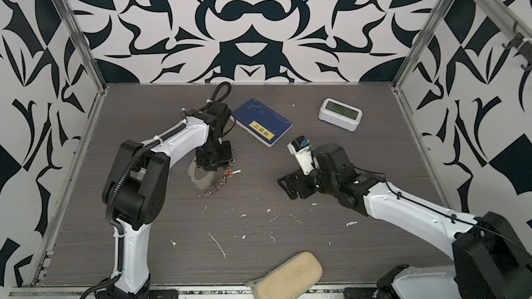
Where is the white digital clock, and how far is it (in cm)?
(348, 117), 107.0 cm
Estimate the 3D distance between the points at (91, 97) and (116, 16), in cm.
37.6
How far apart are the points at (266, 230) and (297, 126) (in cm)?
39.0
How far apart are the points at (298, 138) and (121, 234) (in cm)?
45.4
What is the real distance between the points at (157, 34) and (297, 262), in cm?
84.5
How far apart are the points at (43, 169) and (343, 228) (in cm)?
88.0
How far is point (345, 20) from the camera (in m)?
1.064
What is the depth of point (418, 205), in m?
0.533
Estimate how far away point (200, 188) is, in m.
0.952
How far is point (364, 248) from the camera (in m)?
0.845
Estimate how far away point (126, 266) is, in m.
0.604
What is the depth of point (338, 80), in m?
1.265
